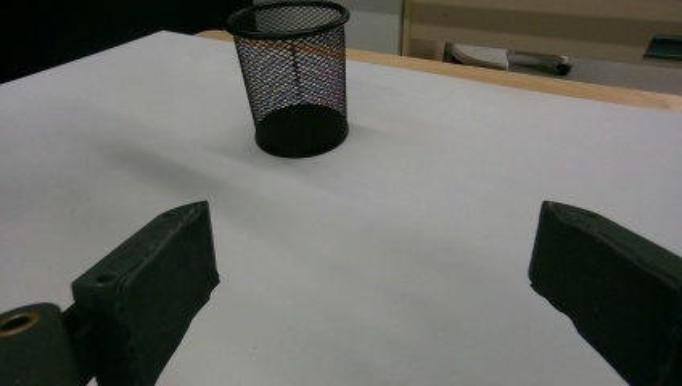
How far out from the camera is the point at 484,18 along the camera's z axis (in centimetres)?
126.7

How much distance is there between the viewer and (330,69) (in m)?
0.252

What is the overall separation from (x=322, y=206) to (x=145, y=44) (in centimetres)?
49.4

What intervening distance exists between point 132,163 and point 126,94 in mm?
161

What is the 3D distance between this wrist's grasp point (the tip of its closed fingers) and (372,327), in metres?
0.082

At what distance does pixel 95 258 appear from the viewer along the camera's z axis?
21.2 centimetres

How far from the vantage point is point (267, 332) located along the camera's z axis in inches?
6.70

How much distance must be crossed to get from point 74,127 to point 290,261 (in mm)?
292

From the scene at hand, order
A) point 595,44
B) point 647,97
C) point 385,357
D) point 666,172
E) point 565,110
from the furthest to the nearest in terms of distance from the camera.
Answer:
point 595,44 > point 647,97 > point 565,110 > point 666,172 > point 385,357

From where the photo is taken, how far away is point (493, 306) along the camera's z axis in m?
0.175

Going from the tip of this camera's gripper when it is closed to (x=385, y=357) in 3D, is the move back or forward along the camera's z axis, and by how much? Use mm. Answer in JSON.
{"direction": "forward", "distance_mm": 46}

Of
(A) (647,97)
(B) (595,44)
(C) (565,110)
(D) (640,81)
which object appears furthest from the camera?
(D) (640,81)

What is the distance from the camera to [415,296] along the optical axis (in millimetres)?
181

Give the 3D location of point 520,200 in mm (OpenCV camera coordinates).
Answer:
(120, 5, 233)

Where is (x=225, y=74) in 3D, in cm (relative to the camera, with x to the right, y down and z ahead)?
(-14.1, -14.5, 43.0)

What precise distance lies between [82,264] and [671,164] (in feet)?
1.319

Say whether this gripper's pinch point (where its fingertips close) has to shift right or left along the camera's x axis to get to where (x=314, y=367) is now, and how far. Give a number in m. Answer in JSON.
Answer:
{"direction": "left", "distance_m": 0.020}

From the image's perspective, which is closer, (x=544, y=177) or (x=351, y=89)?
(x=544, y=177)

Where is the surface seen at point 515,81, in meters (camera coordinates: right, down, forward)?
(0.209, -0.133, 0.415)

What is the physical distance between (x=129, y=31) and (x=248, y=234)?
0.957 metres

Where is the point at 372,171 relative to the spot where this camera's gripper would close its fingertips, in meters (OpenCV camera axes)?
(0.015, -0.023, 0.153)

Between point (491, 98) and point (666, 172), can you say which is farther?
point (491, 98)

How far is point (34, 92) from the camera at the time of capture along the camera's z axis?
1.369 ft

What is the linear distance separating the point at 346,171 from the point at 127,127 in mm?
228

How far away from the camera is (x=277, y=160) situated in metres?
0.283

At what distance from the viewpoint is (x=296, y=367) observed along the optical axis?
0.157 m
